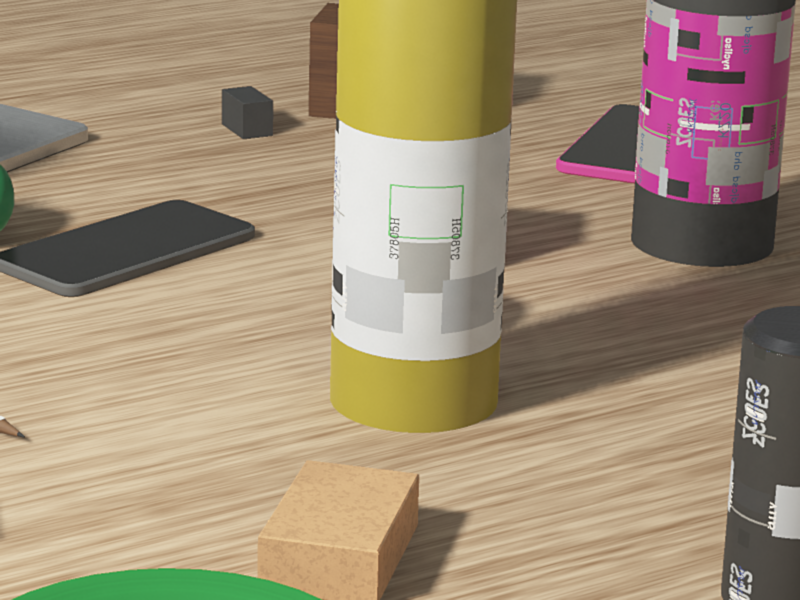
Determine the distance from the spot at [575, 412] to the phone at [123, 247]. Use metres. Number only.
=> 0.33
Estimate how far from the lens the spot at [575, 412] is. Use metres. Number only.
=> 1.34
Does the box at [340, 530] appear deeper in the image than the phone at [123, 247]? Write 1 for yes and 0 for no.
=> 0
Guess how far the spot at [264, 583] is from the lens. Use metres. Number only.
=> 1.10
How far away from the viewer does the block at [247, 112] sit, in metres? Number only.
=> 1.75
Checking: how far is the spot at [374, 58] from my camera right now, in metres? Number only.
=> 1.24
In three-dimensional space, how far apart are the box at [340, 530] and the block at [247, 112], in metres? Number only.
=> 0.66
